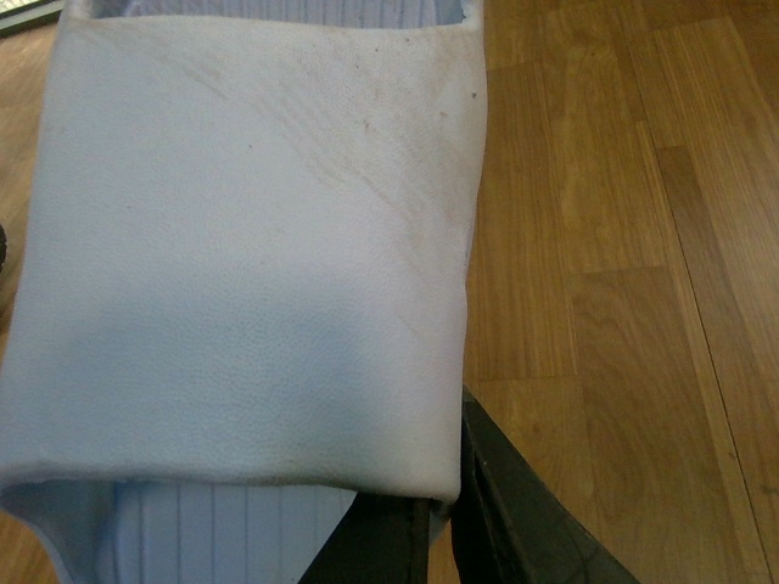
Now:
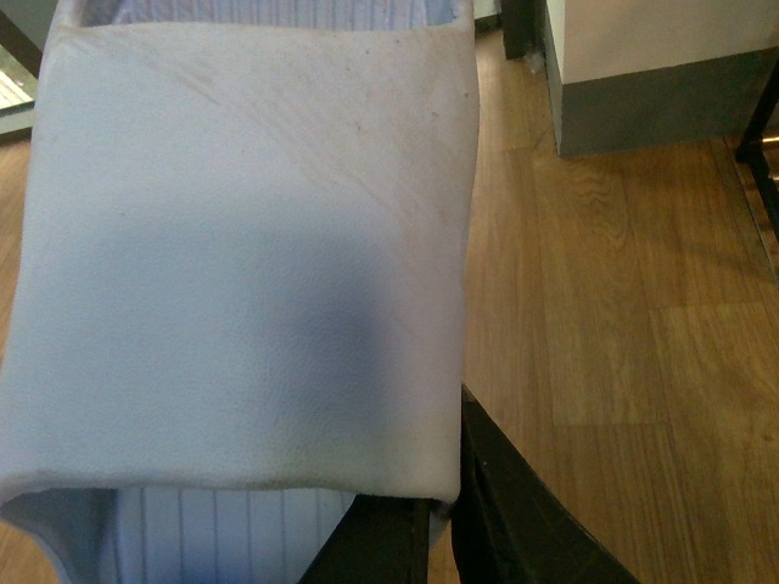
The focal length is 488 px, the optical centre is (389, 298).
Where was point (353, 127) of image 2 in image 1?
moved
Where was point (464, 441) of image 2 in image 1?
on the gripper
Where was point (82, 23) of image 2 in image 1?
moved
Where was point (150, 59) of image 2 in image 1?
moved
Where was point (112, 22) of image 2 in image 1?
moved
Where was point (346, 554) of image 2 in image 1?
on the gripper
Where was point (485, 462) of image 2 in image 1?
on the gripper
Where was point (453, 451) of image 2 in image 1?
on the gripper
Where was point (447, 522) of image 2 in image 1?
on the gripper
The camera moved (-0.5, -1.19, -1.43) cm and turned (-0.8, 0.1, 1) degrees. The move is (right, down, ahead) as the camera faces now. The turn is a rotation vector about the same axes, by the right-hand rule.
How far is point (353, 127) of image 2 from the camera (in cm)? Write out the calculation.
Same point in image 1: it moved, so can't triangulate
Estimated depth ≈ 7.3 cm
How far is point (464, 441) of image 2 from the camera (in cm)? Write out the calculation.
Same point in image 1: it moves with the camera, so can't triangulate
Estimated depth ≈ 7.2 cm
